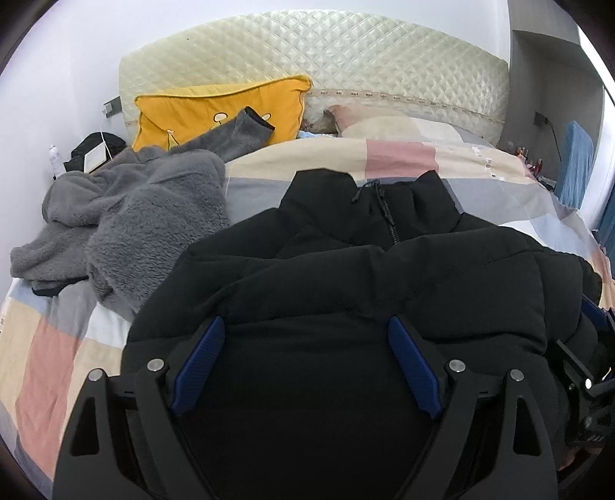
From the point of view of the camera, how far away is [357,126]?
1.980 ft

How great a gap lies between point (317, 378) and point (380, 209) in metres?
0.198

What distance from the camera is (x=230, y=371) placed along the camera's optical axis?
0.332 feet

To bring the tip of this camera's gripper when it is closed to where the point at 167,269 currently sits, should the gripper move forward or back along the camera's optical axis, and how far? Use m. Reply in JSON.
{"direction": "forward", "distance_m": 0.093}

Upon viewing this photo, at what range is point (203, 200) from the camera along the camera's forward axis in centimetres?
29.1

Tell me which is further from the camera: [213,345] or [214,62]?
[214,62]

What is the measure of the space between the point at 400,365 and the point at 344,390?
0.095 ft

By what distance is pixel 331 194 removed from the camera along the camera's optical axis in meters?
0.252

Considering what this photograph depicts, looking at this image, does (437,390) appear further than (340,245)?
No

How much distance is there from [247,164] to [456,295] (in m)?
0.404

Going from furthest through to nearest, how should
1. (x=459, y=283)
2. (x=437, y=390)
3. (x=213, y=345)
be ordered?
(x=459, y=283), (x=213, y=345), (x=437, y=390)

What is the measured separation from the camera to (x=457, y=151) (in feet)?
1.611

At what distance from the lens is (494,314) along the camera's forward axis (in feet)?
0.355

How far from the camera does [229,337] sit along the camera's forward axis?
0.118 meters

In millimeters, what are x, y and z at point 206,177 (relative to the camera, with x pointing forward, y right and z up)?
(312, -143, 110)

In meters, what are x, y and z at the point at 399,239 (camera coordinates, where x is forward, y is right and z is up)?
(0.226, 0.096, 0.013)

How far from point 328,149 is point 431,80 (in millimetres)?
676

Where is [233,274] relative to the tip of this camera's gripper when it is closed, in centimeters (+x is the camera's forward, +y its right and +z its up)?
(0.6, -4.2, 2.2)

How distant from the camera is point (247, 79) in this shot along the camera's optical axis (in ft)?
2.123

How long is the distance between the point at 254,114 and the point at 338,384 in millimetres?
636

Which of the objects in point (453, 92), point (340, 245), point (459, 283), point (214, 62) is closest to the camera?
point (459, 283)

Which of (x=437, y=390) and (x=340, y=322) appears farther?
(x=340, y=322)

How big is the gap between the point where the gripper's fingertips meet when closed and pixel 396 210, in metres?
0.174

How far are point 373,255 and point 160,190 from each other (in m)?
0.279

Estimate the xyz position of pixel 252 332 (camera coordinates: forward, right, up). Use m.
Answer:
(0.118, -0.028, -0.042)

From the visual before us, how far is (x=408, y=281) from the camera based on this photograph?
12.6 cm

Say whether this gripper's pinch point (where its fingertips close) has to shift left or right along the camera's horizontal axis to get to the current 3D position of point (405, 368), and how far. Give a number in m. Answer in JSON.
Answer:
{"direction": "right", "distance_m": 0.045}
